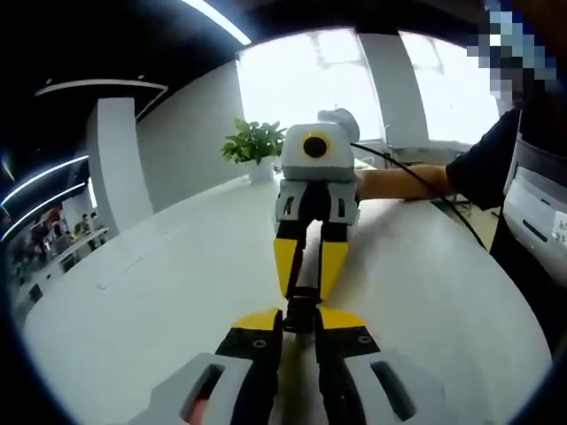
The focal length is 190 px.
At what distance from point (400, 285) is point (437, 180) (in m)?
0.27

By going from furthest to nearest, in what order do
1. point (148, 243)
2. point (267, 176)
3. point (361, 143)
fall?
1. point (361, 143)
2. point (267, 176)
3. point (148, 243)

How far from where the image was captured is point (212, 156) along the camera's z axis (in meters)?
2.28

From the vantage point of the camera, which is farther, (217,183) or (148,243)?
(217,183)

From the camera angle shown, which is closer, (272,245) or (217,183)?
(272,245)

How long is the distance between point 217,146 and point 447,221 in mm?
2563

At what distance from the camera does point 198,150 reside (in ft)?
7.41

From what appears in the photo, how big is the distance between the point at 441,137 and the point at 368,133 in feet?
3.44

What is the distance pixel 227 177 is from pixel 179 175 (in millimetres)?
838

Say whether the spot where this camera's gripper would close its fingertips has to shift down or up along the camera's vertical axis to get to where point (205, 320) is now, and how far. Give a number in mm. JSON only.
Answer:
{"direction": "down", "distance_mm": 39}

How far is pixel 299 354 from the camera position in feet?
0.34

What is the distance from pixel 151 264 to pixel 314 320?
31.0 centimetres

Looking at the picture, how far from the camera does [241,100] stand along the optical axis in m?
1.98

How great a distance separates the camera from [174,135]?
2.19 meters

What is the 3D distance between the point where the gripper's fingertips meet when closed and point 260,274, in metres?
0.08

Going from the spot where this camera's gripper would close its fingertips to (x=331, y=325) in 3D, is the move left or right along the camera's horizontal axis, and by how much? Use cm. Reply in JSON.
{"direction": "right", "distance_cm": 2.3}

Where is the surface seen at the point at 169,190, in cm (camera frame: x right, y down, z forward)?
(-195.5, -50.3, 252.0)

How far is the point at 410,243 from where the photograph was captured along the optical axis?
0.19m

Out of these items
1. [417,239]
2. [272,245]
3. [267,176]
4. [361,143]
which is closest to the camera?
[417,239]

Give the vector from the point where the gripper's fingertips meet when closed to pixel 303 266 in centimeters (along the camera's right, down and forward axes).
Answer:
(1.5, -0.2, 7.9)

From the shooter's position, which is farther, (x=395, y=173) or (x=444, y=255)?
(x=395, y=173)

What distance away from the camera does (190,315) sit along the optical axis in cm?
14.8

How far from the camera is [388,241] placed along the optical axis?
210mm

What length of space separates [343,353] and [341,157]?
6.57 inches

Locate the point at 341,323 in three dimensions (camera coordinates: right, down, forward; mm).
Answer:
(26, 53, 85)

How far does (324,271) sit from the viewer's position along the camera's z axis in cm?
14.3

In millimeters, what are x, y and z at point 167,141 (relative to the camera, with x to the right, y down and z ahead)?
(-1903, -1244, 2226)
